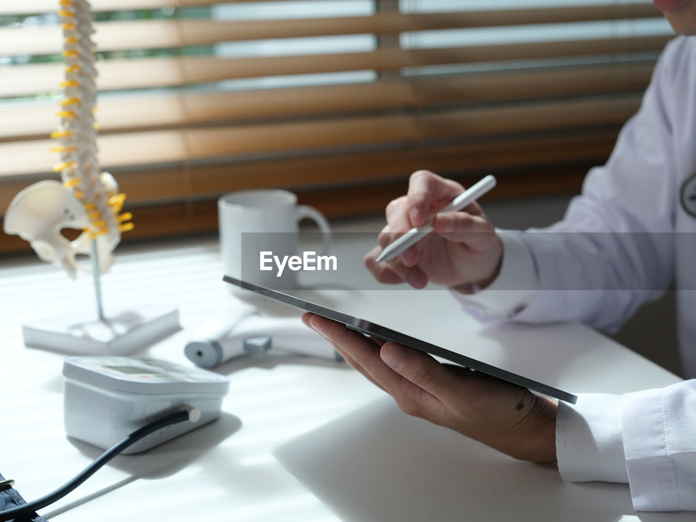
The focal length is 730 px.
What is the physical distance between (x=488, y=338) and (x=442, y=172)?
2.07 feet

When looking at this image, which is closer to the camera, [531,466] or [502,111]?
[531,466]

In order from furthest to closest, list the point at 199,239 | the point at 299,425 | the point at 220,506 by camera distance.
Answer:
1. the point at 199,239
2. the point at 299,425
3. the point at 220,506

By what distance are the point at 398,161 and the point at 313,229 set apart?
21 centimetres

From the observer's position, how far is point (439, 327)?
0.86 metres

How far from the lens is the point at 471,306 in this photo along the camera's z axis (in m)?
0.87

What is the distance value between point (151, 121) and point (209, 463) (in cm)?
74

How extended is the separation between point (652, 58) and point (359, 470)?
127 centimetres

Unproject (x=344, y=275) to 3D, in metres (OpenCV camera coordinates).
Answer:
(0.00, 0.02, 1.00)

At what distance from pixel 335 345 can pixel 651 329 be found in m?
0.92

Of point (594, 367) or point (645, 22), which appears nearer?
point (594, 367)

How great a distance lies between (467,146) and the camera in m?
1.42

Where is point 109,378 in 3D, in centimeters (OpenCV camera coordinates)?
(-19, 10, 60)

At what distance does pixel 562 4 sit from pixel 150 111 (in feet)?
2.74

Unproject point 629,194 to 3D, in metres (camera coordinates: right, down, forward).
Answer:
(0.39, -0.09, 1.01)

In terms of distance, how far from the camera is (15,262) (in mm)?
1119

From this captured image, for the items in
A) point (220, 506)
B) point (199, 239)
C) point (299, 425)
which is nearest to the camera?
point (220, 506)

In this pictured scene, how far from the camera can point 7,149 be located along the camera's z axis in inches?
44.5

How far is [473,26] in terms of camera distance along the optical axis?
1.33 meters

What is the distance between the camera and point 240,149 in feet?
4.07

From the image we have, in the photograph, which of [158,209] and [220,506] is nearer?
[220,506]

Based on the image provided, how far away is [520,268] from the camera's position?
0.89 metres

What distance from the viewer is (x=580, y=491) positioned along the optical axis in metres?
0.55
